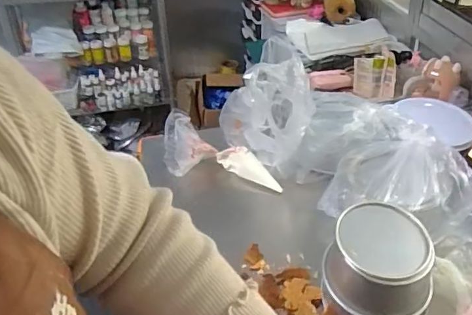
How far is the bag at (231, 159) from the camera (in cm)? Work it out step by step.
Edge pixels: (164, 126), (281, 193)
Actual size ≈ 27.3 cm
Size in the image = √((281 - 164)² + (193 - 126)²) = 135 px
Focal length ≈ 490 px
Depth = focal length × actual size / size in the image = 490 × 27.3 / 135 = 99.1 cm
